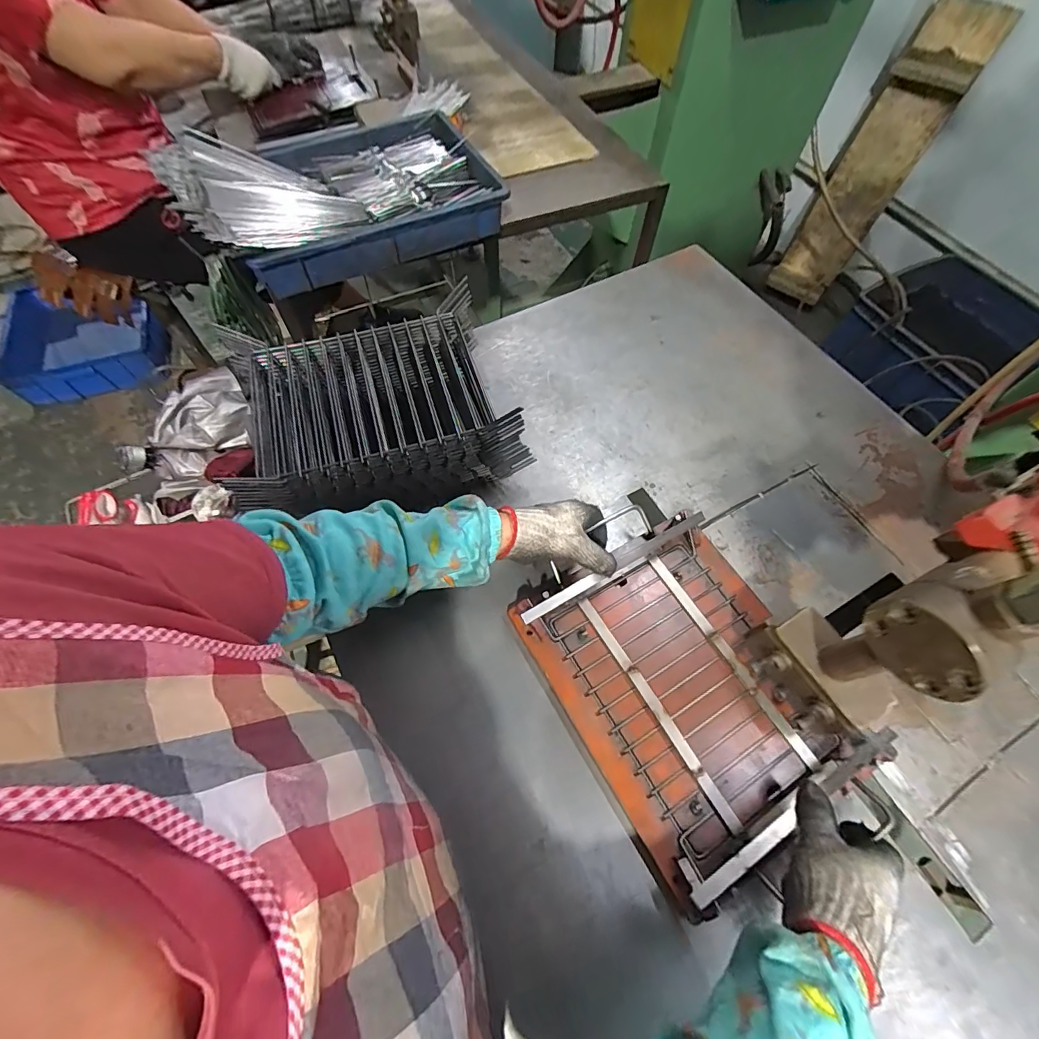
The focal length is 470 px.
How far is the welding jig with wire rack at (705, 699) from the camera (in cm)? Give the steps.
Endpoints: (542, 580), (777, 849)
Actual size ≈ 35.8 cm
Size in the image = √((777 - 542)² + (849 - 580)²) = 357 px
Depth = focal length × actual size / size in the image = 470 × 35.8 / 357 = 47.1 cm
